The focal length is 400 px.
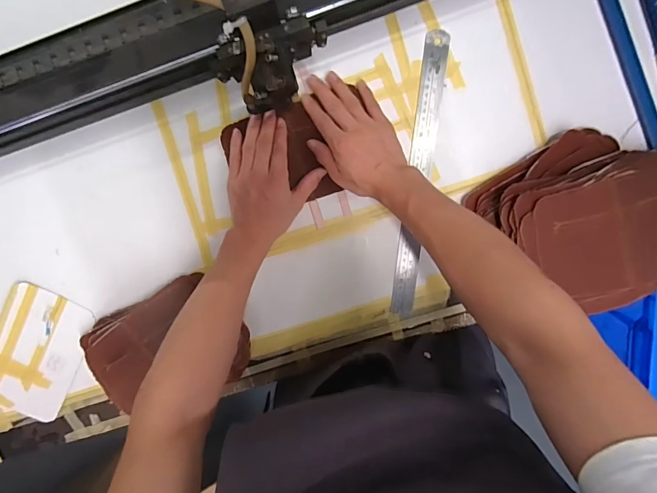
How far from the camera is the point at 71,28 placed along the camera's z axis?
0.403 m

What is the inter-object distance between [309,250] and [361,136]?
6.75 inches

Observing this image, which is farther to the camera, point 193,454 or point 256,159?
point 256,159

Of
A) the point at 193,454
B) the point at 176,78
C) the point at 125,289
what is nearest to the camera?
the point at 193,454

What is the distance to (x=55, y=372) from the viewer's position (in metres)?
0.570

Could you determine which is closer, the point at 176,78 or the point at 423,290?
the point at 176,78

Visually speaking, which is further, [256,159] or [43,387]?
[43,387]

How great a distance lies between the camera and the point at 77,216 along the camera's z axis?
53.6 centimetres

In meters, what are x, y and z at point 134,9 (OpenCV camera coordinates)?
(-0.202, -0.245, 0.402)

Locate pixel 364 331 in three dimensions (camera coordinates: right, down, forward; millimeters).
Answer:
(50, 123, 580)

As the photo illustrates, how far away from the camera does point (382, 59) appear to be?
520 mm

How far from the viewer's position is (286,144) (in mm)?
513

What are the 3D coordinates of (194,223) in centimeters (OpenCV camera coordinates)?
(-18.8, -3.2, 54.8)

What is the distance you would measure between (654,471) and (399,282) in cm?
35.0

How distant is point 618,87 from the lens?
52.9cm

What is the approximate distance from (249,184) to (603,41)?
1.556 feet

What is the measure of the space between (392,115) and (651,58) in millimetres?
315

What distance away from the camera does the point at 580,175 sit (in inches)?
19.48

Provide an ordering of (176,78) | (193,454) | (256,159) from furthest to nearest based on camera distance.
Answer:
(256,159) → (176,78) → (193,454)

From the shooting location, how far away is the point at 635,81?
0.523m

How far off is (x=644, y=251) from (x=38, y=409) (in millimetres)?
843

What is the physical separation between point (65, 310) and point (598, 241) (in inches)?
27.92

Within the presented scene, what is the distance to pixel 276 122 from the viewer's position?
0.515m
